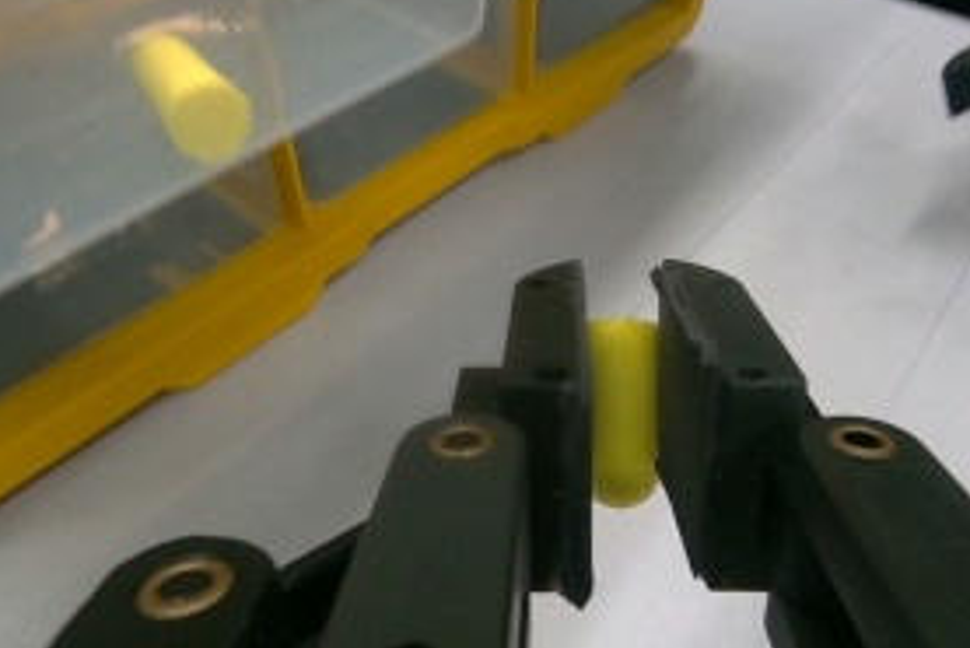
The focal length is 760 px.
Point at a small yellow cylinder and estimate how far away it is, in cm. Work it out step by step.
Position in the image: (625, 429)
Endpoints: (623, 320), (623, 506)
Size in the image = 506 − 320 = 186 px
Actual size ≈ 2.8 cm
Depth = focal length × actual size / size in the image = 760 × 2.8 / 186 = 11.4 cm
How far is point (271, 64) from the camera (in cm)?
11.9
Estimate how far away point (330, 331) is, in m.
0.256
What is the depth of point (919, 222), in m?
0.328
